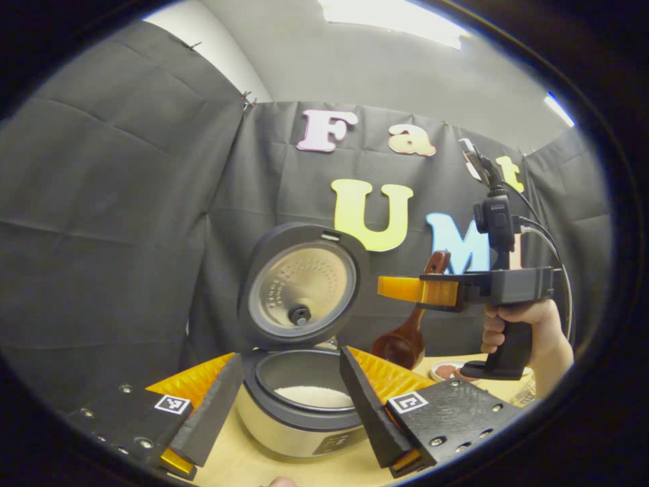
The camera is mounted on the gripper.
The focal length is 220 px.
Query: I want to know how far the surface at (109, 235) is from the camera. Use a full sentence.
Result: The camera's distance to the surface at (109, 235) comes out to 39.2 cm.
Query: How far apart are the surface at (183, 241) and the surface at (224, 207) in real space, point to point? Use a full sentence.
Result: The surface at (224, 207) lies at a distance from the surface at (183, 241) of about 26.0 cm.
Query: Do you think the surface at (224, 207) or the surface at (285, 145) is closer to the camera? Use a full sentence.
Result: Of the surface at (224, 207) and the surface at (285, 145), the one in front from the camera's view is the surface at (224, 207).
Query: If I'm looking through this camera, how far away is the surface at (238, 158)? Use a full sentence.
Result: The surface at (238, 158) lies at roughly 93.2 cm from the camera.
